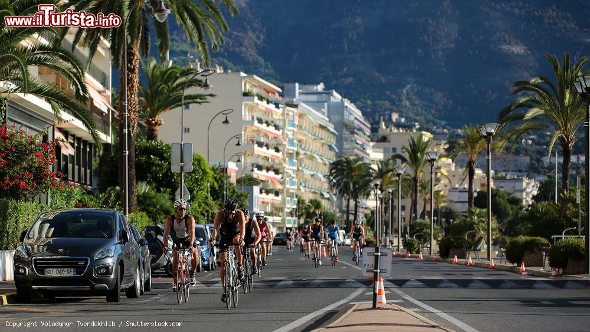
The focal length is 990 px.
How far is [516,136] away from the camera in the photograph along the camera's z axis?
47406 millimetres

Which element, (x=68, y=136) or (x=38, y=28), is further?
(x=68, y=136)

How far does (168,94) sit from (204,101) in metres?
4.32

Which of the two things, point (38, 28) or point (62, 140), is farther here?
point (62, 140)

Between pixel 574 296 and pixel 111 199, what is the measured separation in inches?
1053

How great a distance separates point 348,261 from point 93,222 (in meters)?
27.5

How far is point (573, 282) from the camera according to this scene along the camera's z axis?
26172 mm

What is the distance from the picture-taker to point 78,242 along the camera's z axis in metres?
18.2

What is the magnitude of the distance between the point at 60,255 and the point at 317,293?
599 centimetres

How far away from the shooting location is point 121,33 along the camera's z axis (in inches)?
1503

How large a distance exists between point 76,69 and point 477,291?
14.9 m

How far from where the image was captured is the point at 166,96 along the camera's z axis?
186ft

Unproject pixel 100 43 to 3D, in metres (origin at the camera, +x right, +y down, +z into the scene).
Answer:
(-12.13, -7.62, 62.06)

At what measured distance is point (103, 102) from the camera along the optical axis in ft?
190

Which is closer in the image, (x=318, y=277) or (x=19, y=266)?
(x=19, y=266)

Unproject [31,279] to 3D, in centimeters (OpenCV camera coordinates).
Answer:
(-471, 203, 1777)

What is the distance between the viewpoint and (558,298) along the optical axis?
1975 cm

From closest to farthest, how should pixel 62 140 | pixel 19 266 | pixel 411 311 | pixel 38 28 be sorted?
1. pixel 411 311
2. pixel 19 266
3. pixel 38 28
4. pixel 62 140

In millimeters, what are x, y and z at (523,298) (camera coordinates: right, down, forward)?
(4577, 2646, 19906)

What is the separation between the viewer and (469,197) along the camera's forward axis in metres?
72.1

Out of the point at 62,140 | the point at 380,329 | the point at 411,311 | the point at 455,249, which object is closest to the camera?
the point at 380,329

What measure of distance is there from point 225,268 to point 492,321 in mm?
4904

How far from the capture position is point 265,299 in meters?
19.5
